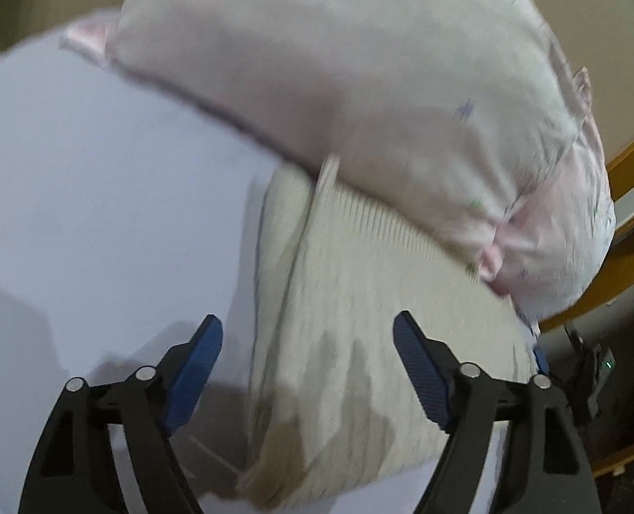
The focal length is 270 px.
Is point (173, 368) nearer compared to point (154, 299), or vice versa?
point (173, 368)

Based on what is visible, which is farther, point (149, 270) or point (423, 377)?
point (149, 270)

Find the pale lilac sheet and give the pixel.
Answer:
(88,201)

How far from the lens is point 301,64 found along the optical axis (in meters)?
0.18

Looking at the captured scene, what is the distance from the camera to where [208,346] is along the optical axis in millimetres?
94

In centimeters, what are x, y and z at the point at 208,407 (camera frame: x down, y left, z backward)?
(7.4, 5.2, -11.1)

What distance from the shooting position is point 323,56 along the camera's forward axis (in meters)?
0.18

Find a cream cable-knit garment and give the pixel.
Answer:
[354, 356]

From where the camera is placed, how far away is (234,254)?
157 millimetres

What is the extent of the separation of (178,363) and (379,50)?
0.25 metres

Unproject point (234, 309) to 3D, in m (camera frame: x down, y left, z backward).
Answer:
(0.029, 0.045, -0.143)

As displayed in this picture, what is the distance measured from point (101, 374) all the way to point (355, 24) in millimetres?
280

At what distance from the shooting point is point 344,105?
0.692 ft

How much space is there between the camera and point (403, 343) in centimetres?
10.4

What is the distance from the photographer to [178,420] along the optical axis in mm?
62

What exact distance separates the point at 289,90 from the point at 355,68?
5.9 cm

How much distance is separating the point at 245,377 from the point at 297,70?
8.70 inches

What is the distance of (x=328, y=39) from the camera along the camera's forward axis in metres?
0.17

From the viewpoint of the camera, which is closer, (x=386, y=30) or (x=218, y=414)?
(x=218, y=414)
